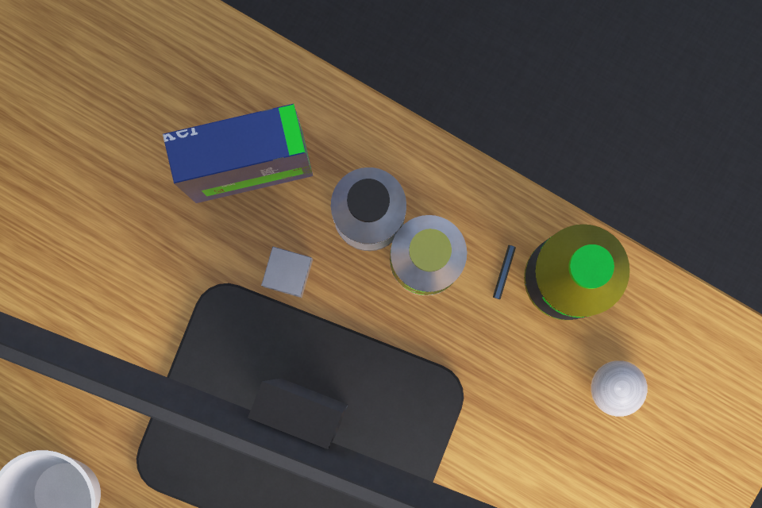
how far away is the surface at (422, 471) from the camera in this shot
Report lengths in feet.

Approx. 5 feet.

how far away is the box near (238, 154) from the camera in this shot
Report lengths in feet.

Approx. 5 feet.

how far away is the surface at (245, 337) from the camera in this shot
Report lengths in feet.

Approx. 5 feet.

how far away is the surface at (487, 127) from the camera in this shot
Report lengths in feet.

Approx. 7 feet.

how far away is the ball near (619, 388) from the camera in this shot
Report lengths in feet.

Approx. 5 feet.

